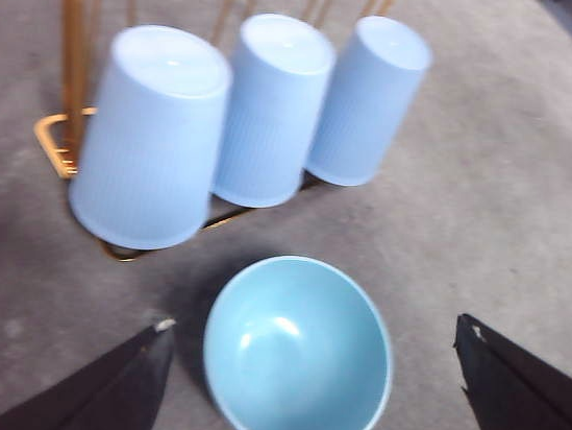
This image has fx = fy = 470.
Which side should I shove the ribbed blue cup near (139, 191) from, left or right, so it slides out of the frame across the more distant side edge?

Left.

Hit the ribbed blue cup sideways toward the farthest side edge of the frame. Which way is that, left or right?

Right.

